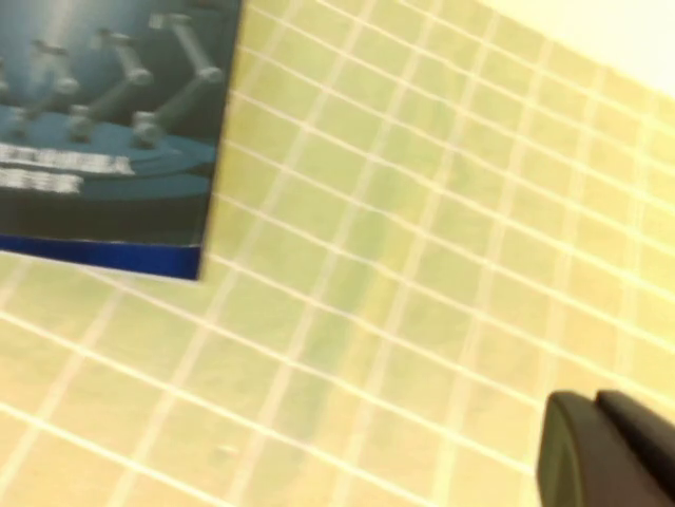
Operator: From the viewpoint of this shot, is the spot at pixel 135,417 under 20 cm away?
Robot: No.
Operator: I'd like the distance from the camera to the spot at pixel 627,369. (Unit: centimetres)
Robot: 41.0 cm.
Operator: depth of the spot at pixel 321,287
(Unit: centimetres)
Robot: 37.9 cm.
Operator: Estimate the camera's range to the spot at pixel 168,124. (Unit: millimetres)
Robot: 388 mm.
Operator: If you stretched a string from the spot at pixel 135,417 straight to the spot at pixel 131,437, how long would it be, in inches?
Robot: 0.4 in.
